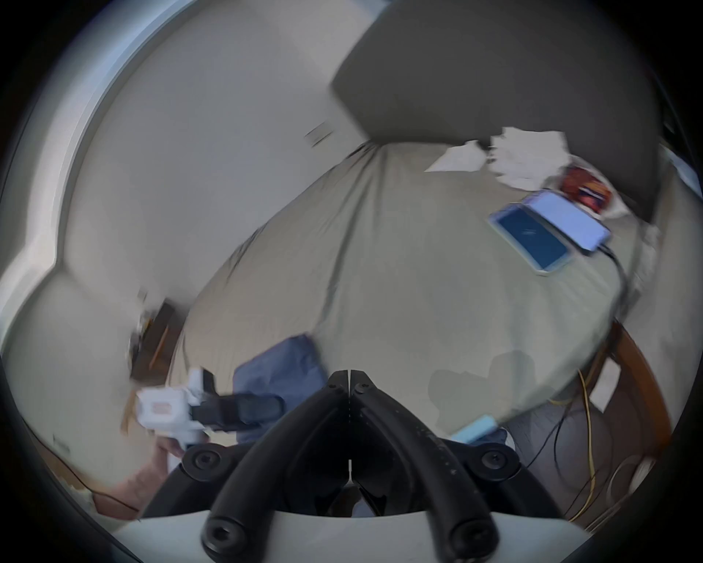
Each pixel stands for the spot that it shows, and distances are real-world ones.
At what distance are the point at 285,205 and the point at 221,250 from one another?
2.064ft

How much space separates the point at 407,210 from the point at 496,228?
0.722 ft

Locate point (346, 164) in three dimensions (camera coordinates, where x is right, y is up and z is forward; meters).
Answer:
(-0.033, 0.704, 1.124)

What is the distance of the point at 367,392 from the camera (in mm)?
80

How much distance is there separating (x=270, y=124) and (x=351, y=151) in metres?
0.59

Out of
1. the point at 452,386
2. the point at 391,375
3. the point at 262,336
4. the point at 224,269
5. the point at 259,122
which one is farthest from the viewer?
the point at 224,269

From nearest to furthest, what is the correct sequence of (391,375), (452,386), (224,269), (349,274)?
(452,386) < (391,375) < (349,274) < (224,269)

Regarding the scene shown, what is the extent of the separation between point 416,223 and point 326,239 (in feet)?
0.93

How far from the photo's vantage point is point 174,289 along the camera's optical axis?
147.4 centimetres

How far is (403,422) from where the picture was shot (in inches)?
2.39

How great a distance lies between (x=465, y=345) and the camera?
220 mm

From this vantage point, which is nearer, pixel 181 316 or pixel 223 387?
pixel 223 387

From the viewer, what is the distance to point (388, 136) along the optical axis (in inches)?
35.11

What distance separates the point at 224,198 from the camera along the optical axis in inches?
47.91

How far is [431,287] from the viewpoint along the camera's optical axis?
11.81 inches

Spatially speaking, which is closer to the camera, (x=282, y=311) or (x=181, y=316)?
(x=282, y=311)

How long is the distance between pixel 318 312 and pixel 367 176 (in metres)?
0.61

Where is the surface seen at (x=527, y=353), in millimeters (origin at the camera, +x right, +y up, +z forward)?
(195, -79, 167)

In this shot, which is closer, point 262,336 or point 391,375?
point 391,375

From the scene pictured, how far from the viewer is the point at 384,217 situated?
1.626ft

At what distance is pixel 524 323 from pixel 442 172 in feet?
1.48

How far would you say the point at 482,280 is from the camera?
0.836 ft

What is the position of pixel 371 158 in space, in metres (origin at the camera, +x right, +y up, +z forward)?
(0.098, 0.621, 0.923)
